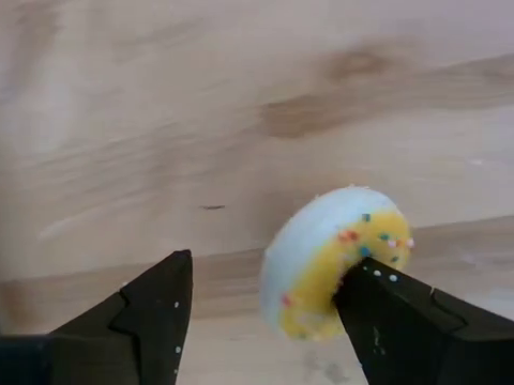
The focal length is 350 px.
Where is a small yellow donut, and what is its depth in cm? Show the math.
Position in the image: (347, 228)
Endpoints: (271, 323), (388, 198)
Span in the image = sqrt((388 - 271)**2 + (323 - 198)**2) = 171 px
True span ~ 4.8 cm
Distance = focal length * true span / span in the image = 350 * 4.8 / 171 = 9.8 cm
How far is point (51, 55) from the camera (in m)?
0.109
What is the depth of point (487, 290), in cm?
11.8
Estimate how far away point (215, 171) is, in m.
0.115
